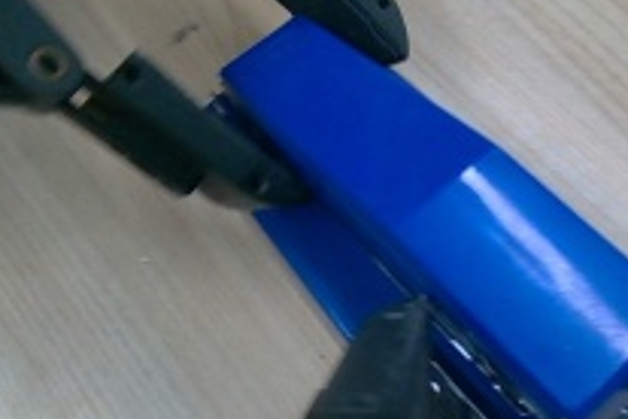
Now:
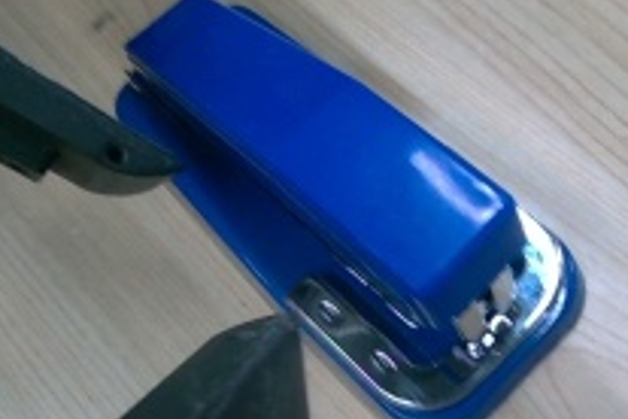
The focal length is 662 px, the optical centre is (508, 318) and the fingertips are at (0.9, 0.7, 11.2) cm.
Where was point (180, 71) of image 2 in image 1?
[286, 111]
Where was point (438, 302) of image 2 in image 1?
out of view
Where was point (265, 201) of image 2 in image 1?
[361, 253]
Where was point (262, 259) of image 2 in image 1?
[347, 312]
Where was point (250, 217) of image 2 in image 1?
[339, 265]
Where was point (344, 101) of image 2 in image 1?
[479, 170]
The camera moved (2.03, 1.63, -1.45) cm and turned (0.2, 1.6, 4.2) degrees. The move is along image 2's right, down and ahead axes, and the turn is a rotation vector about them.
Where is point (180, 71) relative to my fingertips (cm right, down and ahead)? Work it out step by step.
Match in image 1: (286, 111)
Lens distortion: small
Without the rotation = (286, 111) rotated by (-0.2, -1.6, -4.2) degrees = (251, 129)
Shift in x = 251 − 180 = 71 px
Pixels from centre = 251 − 508 = -257 px
Depth = (focal length × move right − pixels from centre × move ahead) ÷ shift = (662 × 2.03 − (-257) × (-1.45)) ÷ 71 = (1343.86 − 372.65) ÷ 71 = 971.21 ÷ 71 = 13.7 cm
Right of the camera = (x − centre x) × depth ÷ focal length = (180 − 508) × 13.7 ÷ 662 = -6.8 cm
Down from the camera = (y − centre y) × depth ÷ focal length = (71 − 318) × 13.7 ÷ 662 = -5.1 cm
From the fingertips = (right, down, depth) − fingertips = (-6.8, -5.1, 13.7) − (0.9, 0.7, 11.2) = (-7.7, -5.8, 2.5) cm
If I closed now, would that point be between the fingertips? no
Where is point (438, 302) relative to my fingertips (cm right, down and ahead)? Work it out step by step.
Match in image 1: out of view, so can't triangulate
Depth by eye ≈ 10.3 cm
Right of the camera = (x − centre x) × depth ÷ focal length = (438 − 508) × 10.3 ÷ 662 = -1.1 cm
Down from the camera = (y − centre y) × depth ÷ focal length = (302 − 318) × 10.3 ÷ 662 = -0.2 cm
From the fingertips = (right, down, depth) − fingertips = (-1.1, -0.2, 10.3) − (0.9, 0.7, 11.2) = (-2.0, -0.9, -0.9) cm
If I closed now, would that point be between the fingertips? maybe
